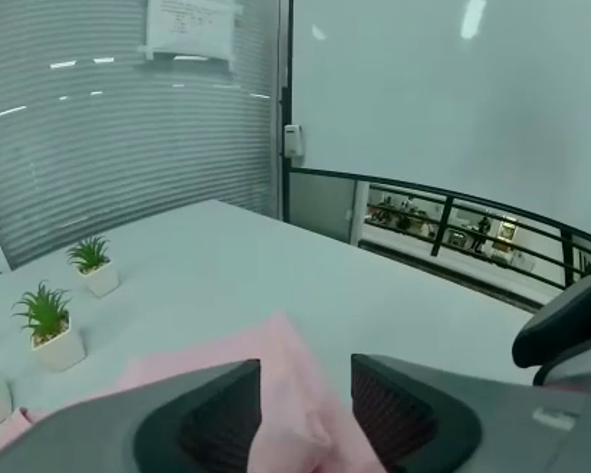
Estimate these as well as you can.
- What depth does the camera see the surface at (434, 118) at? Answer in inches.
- 20.7 in from the camera.
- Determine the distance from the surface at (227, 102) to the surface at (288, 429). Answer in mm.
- Close to 948 mm.
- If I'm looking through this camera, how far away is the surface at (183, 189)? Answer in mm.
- Close to 731 mm.
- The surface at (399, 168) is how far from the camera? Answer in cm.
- Roughly 63.7 cm from the viewpoint.
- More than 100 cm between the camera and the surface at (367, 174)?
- No.
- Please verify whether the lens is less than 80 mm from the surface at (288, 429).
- No.
